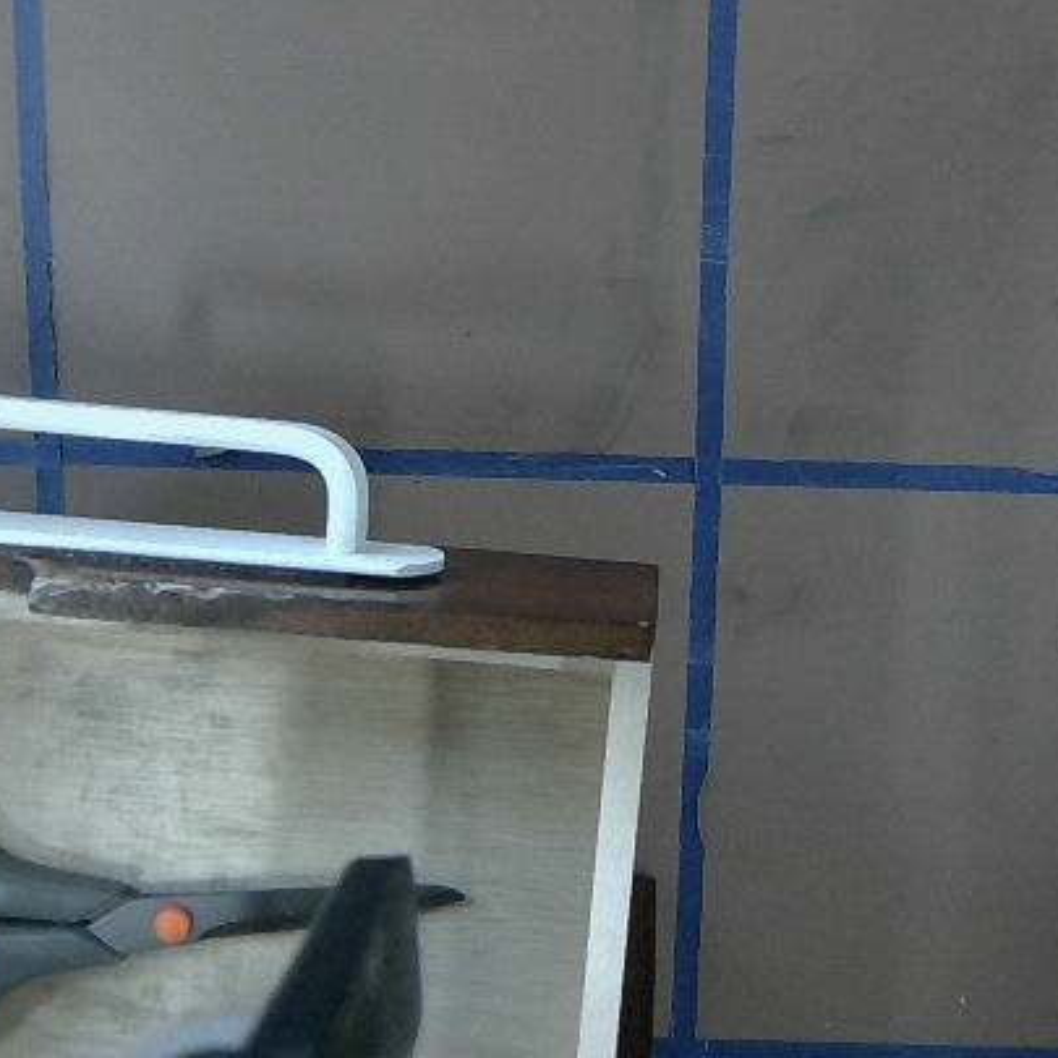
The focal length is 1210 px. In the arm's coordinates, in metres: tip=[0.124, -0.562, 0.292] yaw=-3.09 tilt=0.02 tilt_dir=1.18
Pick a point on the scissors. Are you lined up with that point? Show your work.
Scissors: at (56, 920)
Spot straight below the gripper: (727, 497)
Offset right in the image ≈ -0.190 m
Offset up in the image ≈ -0.093 m
Image right, in the arm's axes = (cos(yaw), sin(yaw)) = (cos(-3.09), sin(-3.09)) = (-0.999, -0.052)
Image up, in the arm's axes = (-sin(yaw), cos(yaw)) = (0.052, -0.999)
Move = offset right * image right + offset up * image up = -0.190 * (-0.999, -0.052) + (-0.093) * (0.052, -0.999) = (0.185, 0.103) m
Goal = tip + move = (0.124, -0.562) + (0.185, 0.103) = (0.309, -0.459) m
Distance to move = sqrt(0.185^2 + 0.103^2) = 0.212 m
Lined up (within 0.02 m)? 0.212 >= 0.02, so no
